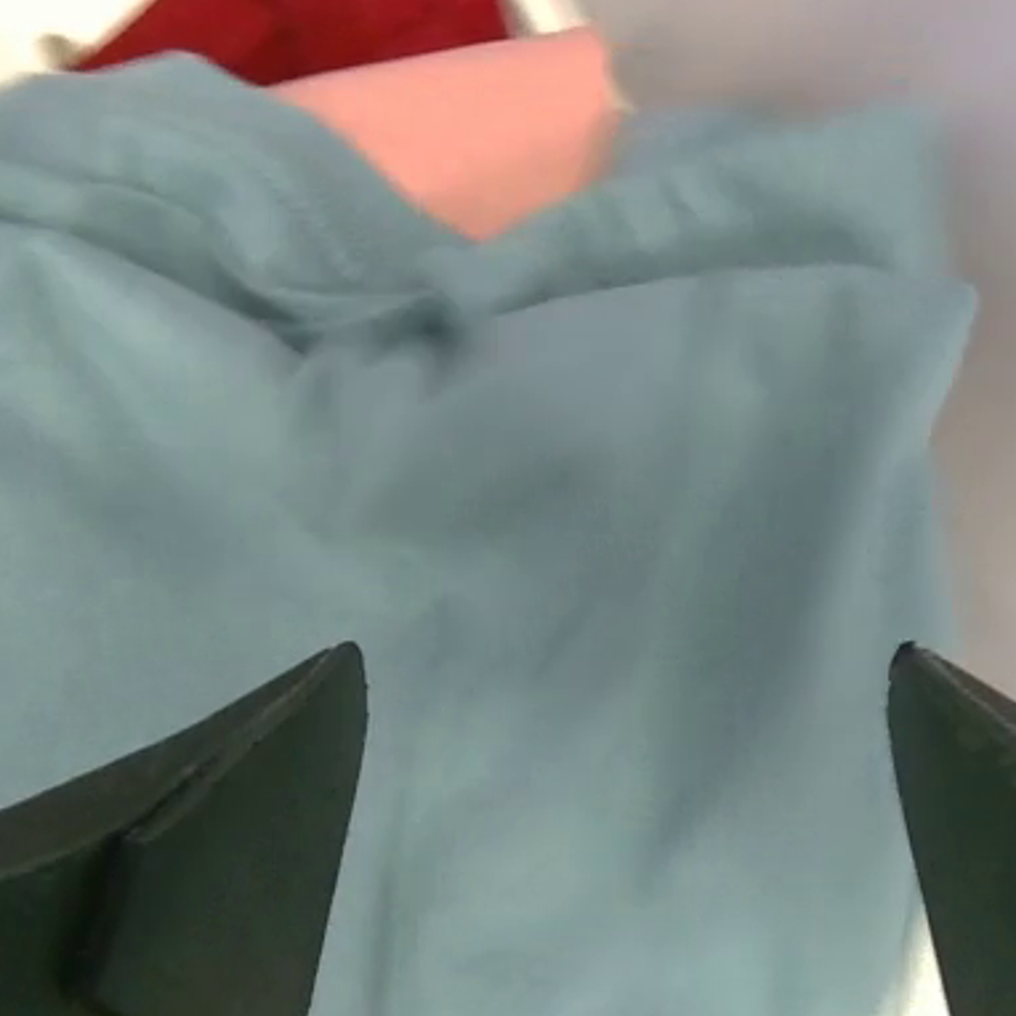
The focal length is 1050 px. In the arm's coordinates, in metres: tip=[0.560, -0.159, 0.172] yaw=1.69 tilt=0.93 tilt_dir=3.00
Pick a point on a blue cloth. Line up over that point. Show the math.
Blue cloth: pixel (147, 410)
Going straight down, the gripper lands at: (488, 629)
Error right in the image: about -0.073 m
Error up in the image: about 0.047 m
Image right, in the arm's axes = (cos(yaw), sin(yaw)) = (cos(1.69), sin(1.69)) = (-0.119, 0.993)
Image up, in the arm's axes = (-sin(yaw), cos(yaw)) = (-0.993, -0.119)
Move = error right * image right + error up * image up = -0.073 * (-0.119, 0.993) + 0.047 * (-0.993, -0.119) = (-0.038, -0.078) m
New position = tip + move = (0.560, -0.159) + (-0.038, -0.078) = (0.522, -0.237) m
Distance to move = sqrt((-0.038)^2 + (-0.078)^2) = 0.087 m
Lined up already (within 0.02 m)? 0.087 >= 0.02, so no
